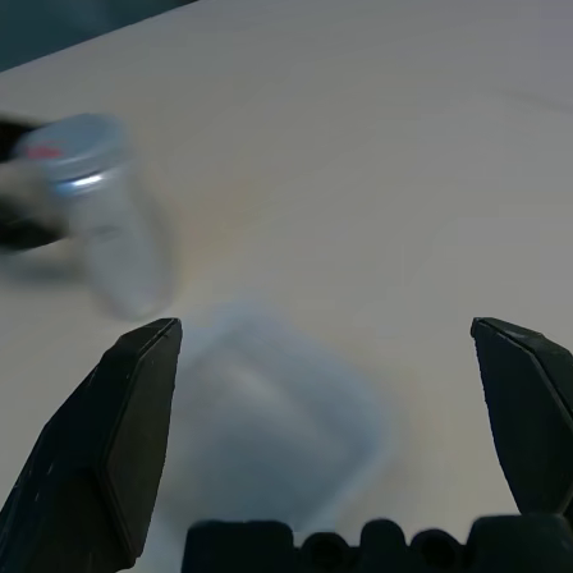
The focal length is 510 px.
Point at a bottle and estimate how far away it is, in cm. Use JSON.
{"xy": [79, 152], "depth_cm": 25.1}
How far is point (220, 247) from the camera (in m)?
0.37
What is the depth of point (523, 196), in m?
0.37
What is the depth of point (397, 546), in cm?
6.1
